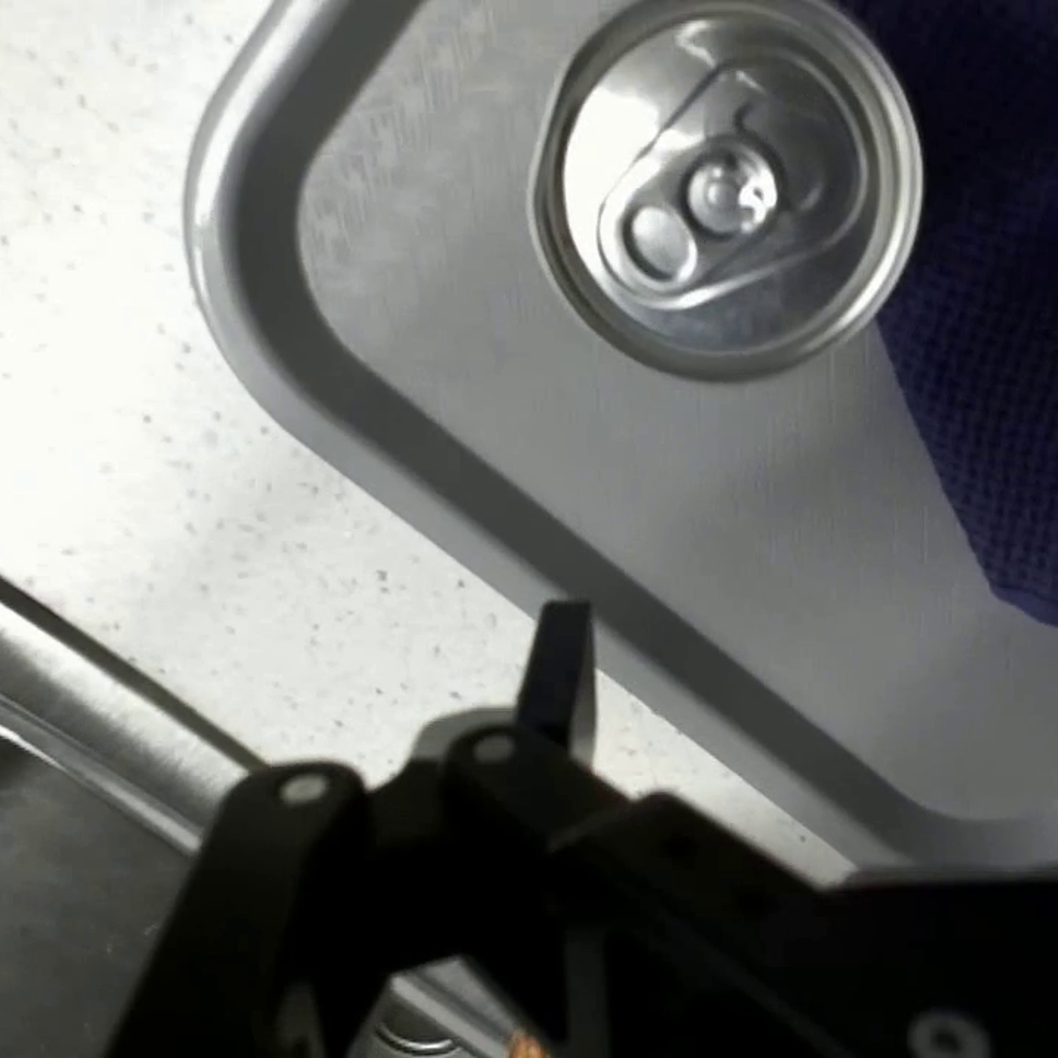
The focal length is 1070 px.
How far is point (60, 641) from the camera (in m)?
0.305
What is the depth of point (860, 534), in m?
0.282
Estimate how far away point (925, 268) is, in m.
0.244
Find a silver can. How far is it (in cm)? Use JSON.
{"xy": [726, 171], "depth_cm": 14.6}
